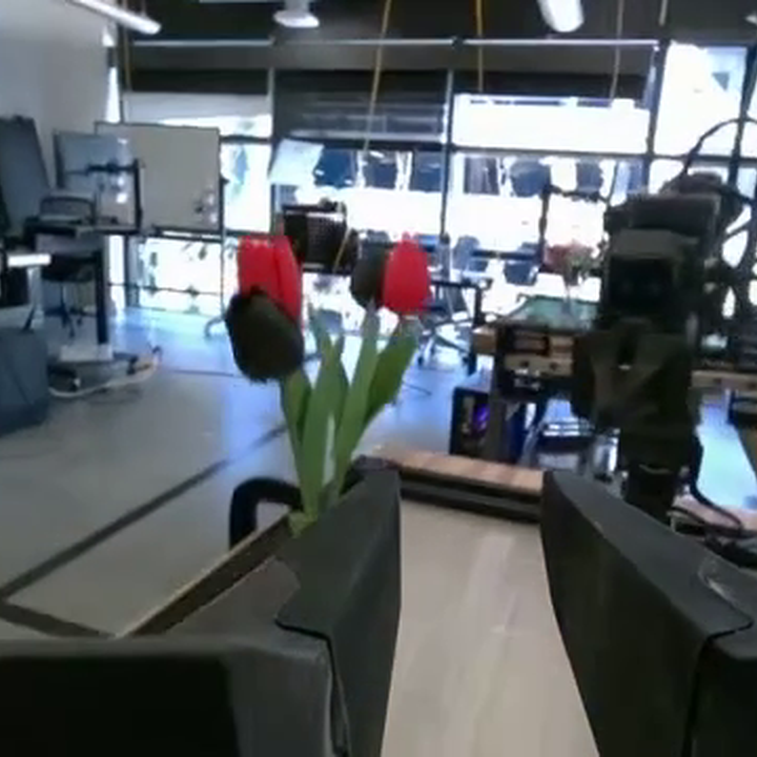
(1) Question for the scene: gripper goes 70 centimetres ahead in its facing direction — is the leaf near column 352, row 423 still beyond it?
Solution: nope
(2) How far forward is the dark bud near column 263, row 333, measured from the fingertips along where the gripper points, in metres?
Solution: 0.197
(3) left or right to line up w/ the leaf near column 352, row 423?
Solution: left
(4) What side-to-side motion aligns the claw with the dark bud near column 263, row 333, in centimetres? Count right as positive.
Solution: -7.5
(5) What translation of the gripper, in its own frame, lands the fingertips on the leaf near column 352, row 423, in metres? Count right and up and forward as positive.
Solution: [-0.047, -0.117, 0.305]
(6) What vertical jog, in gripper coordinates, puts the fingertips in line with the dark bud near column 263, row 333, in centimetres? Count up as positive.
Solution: -2.7
